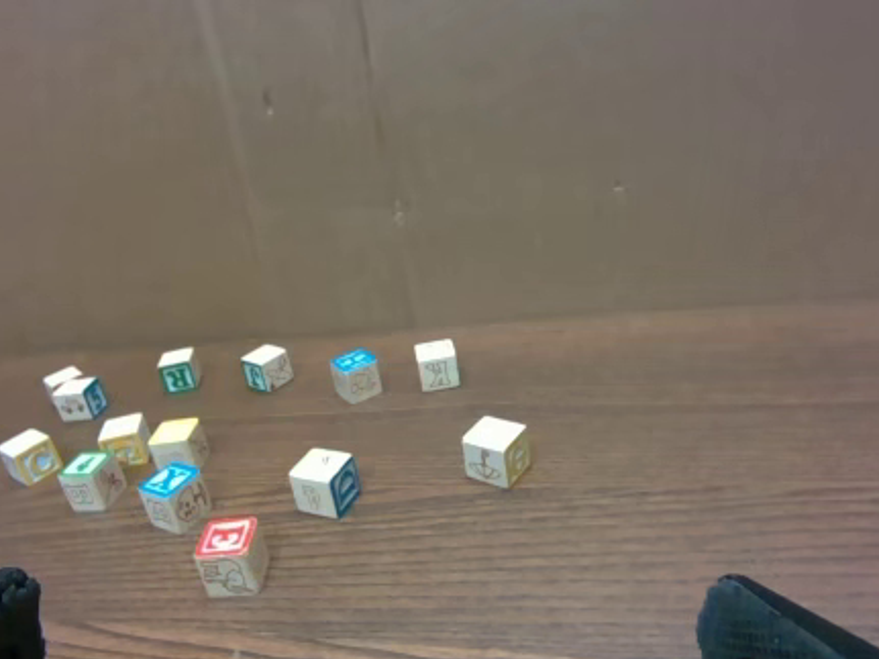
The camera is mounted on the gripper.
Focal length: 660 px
Along where the gripper points, the separation between its tips and the teal-faced cube at (176,498) is 27 centimetres.
I need to move sideways to line up with the teal-faced cube at (176,498), and the move is 13 centimetres left.
